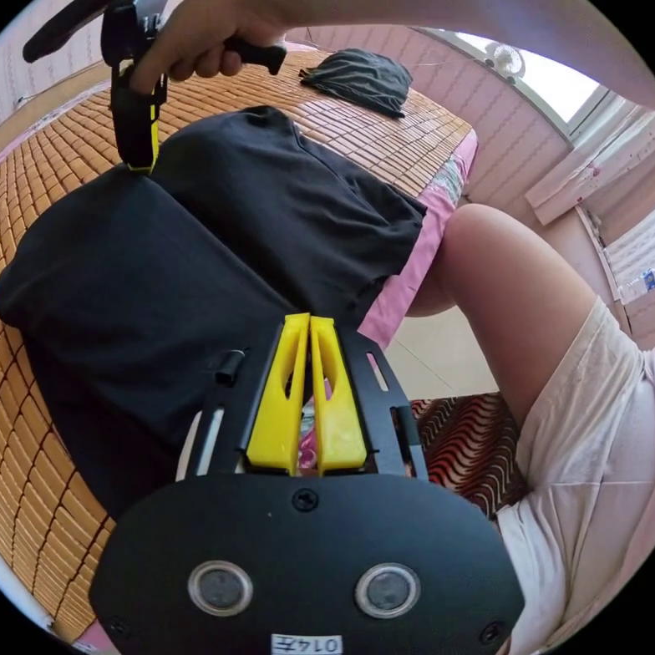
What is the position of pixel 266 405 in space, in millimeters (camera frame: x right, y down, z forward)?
(-20, 26, 75)

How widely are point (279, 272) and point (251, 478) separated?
133mm

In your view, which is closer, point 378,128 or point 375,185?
point 375,185

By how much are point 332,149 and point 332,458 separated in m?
0.327

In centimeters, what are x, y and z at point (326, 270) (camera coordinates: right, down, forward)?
(-0.1, -4.3, 17.2)

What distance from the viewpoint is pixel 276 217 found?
167 mm

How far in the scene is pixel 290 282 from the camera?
0.159m

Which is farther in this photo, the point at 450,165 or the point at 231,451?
the point at 450,165

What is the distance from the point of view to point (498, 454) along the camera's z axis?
8.23 inches

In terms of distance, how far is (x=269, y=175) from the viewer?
177 mm

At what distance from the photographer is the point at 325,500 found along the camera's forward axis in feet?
0.155

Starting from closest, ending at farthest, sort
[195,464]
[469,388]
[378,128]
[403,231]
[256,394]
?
[195,464], [256,394], [403,231], [378,128], [469,388]

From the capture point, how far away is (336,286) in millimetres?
172

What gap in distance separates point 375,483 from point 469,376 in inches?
37.56

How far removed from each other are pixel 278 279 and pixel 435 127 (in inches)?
25.38

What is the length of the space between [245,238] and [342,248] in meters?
0.077

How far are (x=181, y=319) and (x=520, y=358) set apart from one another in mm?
322

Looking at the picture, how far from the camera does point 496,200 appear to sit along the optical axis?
114.7 cm

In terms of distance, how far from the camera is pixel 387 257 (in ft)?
0.653

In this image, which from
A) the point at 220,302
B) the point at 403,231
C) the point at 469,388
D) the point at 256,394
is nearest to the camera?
the point at 256,394

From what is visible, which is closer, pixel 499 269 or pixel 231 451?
pixel 231 451

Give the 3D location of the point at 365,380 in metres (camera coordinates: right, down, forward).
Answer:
(0.014, 0.020, 0.086)

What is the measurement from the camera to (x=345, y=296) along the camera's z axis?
17.3 centimetres
